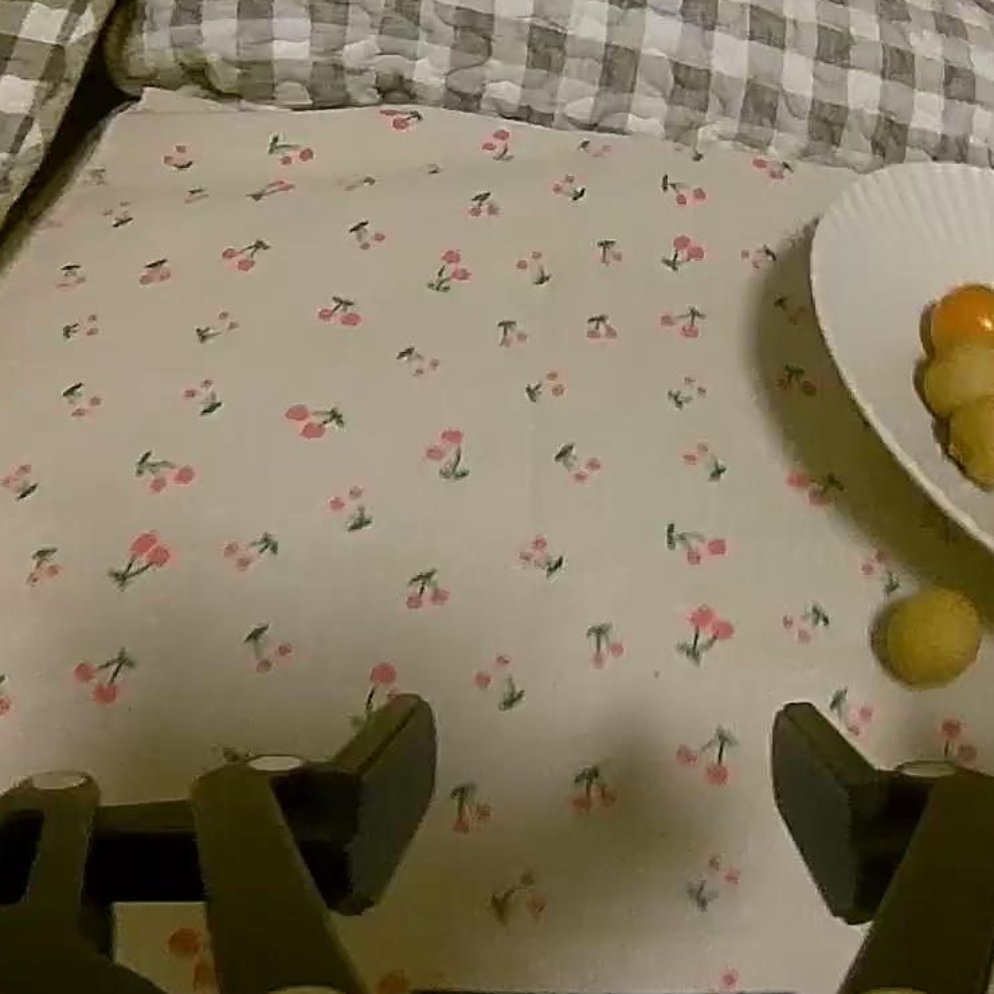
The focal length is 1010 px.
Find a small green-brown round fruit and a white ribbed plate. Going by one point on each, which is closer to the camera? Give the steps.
Small green-brown round fruit: at (927, 637), depth ≈ 25.8 cm
White ribbed plate: at (919, 230), depth ≈ 34.8 cm
Depths: 25.8 < 34.8
Closer to the camera: small green-brown round fruit
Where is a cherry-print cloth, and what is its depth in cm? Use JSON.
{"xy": [308, 418], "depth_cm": 28.8}
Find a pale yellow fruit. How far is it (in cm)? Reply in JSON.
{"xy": [957, 376], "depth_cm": 29.0}
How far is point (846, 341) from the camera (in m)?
0.289
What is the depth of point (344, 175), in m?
0.356
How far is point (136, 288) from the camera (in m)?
0.306
